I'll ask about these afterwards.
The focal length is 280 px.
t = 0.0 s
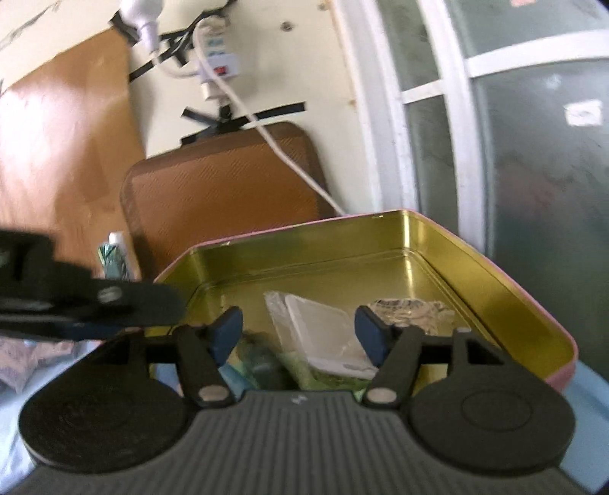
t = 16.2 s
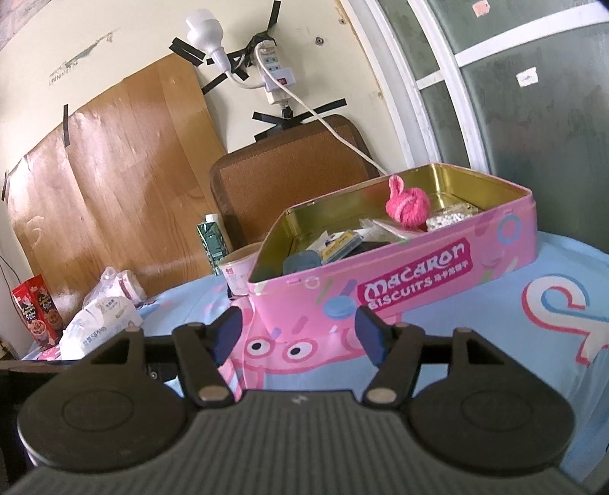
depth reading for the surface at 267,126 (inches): 23.9
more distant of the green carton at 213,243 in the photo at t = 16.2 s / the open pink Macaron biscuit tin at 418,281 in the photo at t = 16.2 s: green carton
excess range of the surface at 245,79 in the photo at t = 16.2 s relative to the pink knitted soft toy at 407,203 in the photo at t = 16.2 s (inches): 8.7
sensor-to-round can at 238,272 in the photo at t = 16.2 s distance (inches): 15.9
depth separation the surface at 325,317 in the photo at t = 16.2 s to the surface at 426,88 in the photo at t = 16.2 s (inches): 10.1
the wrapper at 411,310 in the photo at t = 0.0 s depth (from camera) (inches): 8.1
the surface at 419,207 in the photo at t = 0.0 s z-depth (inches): 18.8
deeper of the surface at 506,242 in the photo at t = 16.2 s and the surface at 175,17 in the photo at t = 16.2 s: surface at 175,17 in the photo at t = 16.2 s
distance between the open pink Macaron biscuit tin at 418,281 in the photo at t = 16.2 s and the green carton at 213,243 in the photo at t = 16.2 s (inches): 18.2
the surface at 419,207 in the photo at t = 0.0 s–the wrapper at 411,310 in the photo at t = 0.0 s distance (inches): 12.7
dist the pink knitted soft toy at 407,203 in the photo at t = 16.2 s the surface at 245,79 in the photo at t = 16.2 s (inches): 19.0
